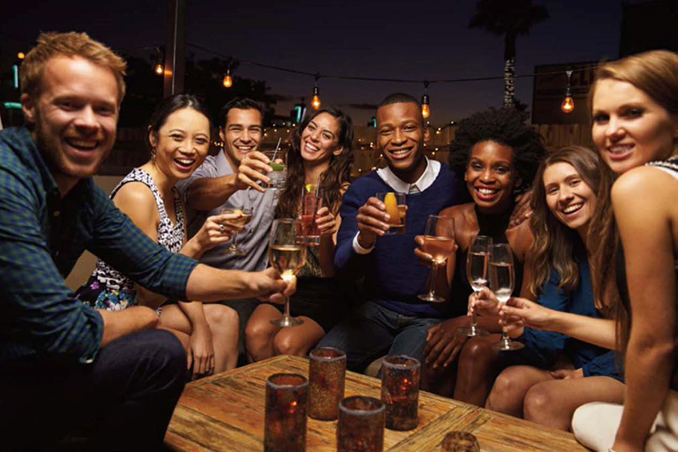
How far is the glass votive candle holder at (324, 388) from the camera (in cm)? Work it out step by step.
Edge pixels: (328, 347), (325, 421)
Physical size ≈ 23.4 cm
Size in pixels = √((328 − 325)² + (421 − 347)²) = 74 px
Focal length ≈ 570 px
Depth = focal length × physical size / size in pixels = 570 × 23.4 / 74 = 180.2 cm
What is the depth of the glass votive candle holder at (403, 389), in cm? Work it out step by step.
Edge pixels: (401, 355), (397, 431)
Physical size ≈ 22.8 cm
Size in pixels = √((401 − 397)² + (431 − 355)²) = 76 px
Depth = focal length × physical size / size in pixels = 570 × 22.8 / 76 = 171.0 cm
